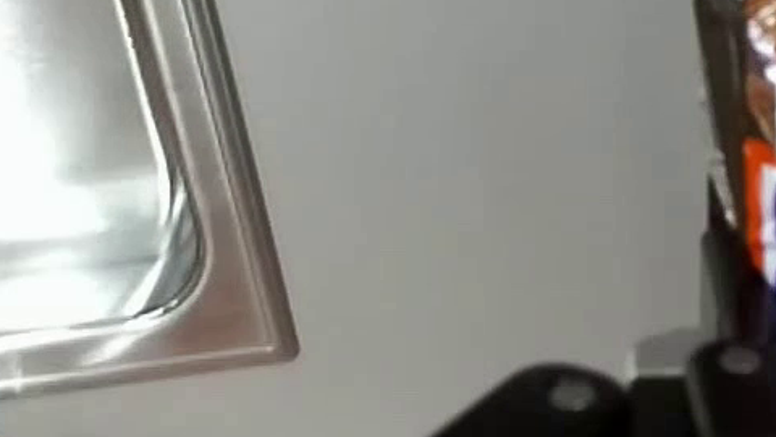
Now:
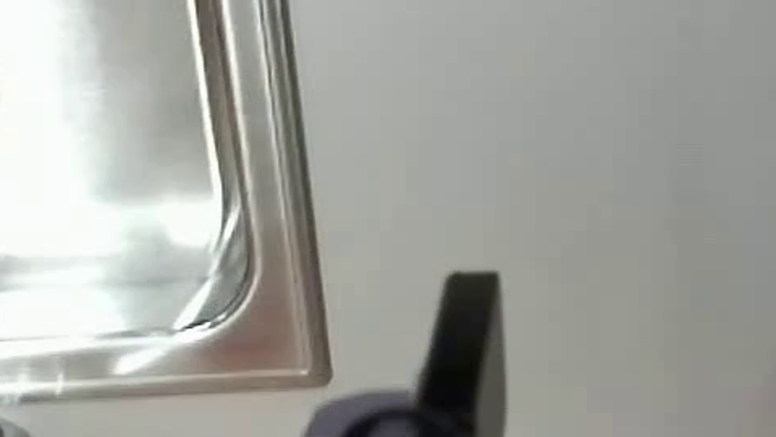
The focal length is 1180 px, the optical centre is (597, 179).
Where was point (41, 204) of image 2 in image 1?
out of view
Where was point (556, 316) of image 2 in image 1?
[525, 272]
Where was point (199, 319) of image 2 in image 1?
[150, 305]
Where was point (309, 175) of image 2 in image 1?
[252, 149]
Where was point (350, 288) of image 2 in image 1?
[307, 262]
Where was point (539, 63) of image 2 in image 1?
[483, 14]
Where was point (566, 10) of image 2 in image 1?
out of view
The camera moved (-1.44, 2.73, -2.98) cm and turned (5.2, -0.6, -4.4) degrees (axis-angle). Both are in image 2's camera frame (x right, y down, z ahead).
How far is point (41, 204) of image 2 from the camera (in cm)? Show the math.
In image 1: out of view, so can't triangulate
Estimated depth ≈ 69.2 cm
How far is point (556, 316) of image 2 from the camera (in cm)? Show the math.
In image 1: (525, 272)
Lens distortion: small
Without the rotation = (525, 272) rotated by (-5.2, 0.6, 4.4) degrees = (526, 375)
Parallax in y = 375 − 316 = 59 px
Pixels from centre = 375 − 179 = 196 px
Depth = (focal length × move down − pixels from centre × move ahead) ÷ parallax = (1180 × 2.73 − 196 × (-2.98)) ÷ 59 = (3221.4 − (-584.08)) ÷ 59 = 3805.48 ÷ 59 = 64.5 cm
